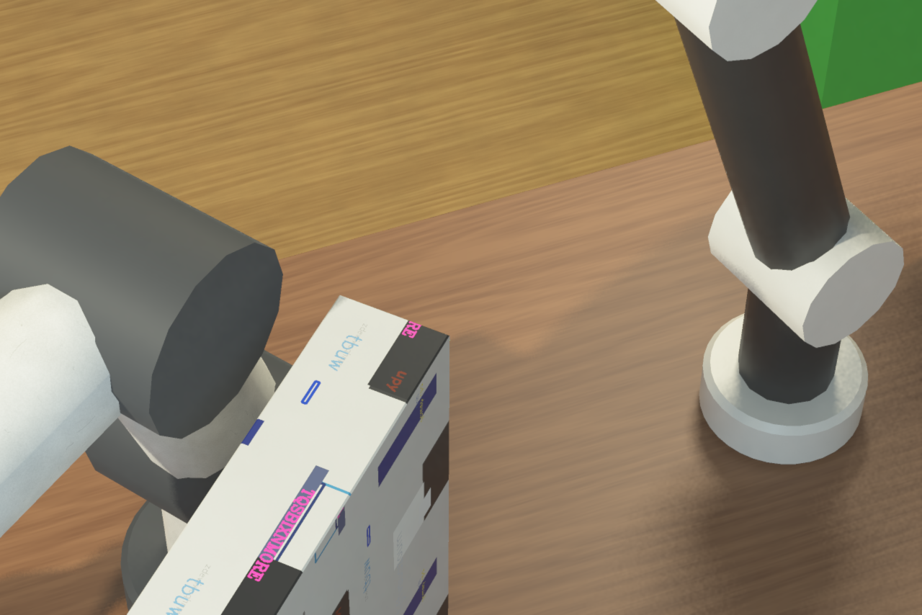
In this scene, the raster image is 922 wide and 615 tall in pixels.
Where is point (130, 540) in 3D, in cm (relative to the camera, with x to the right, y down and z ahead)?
(-18.2, 12.8, 137.2)

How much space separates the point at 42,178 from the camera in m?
1.112

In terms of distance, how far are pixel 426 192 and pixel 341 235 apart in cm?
10.0

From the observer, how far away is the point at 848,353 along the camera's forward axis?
1462 mm

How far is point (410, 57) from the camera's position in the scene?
2.585m

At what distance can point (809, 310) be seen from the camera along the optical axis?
133.7cm

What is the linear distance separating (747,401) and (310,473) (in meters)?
0.431

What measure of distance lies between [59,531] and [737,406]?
39.3 centimetres

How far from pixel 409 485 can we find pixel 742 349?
349 millimetres

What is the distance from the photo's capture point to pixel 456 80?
8.410 feet

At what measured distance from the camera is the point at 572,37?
2.605 m

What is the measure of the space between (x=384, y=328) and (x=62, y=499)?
14.83 inches

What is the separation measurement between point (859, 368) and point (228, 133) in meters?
1.174

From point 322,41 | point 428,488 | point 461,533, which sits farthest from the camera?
point 322,41

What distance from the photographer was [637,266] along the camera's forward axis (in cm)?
155.1

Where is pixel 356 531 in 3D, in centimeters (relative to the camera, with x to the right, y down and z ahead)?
(-4.6, 9.8, 109.3)

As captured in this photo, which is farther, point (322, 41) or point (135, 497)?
point (322, 41)

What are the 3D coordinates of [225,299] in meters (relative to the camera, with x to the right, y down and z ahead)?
(-0.104, -0.004, 1.101)

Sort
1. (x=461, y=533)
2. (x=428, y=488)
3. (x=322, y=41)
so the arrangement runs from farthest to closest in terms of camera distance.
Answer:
(x=322, y=41), (x=461, y=533), (x=428, y=488)

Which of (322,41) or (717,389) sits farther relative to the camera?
(322,41)

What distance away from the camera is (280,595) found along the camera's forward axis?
1032mm

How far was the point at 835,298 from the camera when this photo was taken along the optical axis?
1.347 meters
